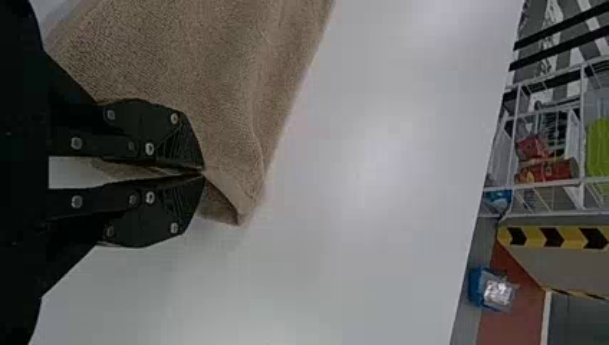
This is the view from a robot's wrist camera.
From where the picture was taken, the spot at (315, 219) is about 284 millimeters away.
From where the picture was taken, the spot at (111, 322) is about 188 millimeters away.
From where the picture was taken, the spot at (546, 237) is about 1901 millimeters away.
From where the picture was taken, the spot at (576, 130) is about 1844 millimeters away.
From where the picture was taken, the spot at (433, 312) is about 360 millimeters away.
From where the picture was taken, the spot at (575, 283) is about 2130 millimeters away.
